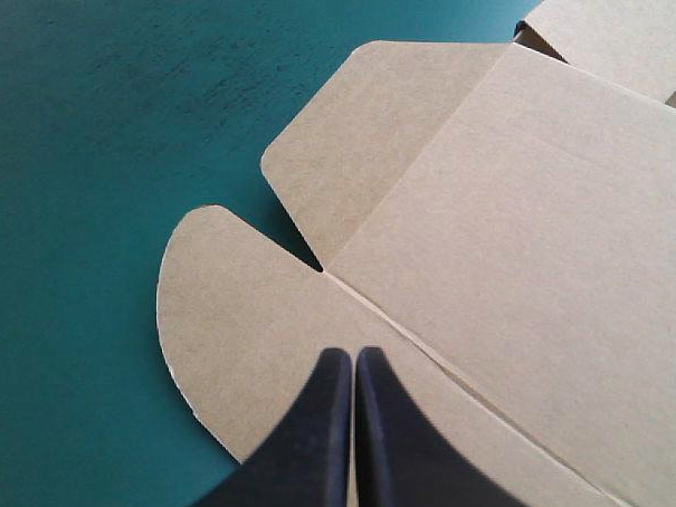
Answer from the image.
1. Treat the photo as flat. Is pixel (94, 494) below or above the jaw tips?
Below
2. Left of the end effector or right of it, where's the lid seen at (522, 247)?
Right
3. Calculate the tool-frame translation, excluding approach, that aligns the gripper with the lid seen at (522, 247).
Right by 9.3 centimetres, then down by 3.3 centimetres
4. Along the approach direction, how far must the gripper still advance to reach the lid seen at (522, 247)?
17.0 centimetres
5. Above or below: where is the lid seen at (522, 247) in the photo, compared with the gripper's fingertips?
Above
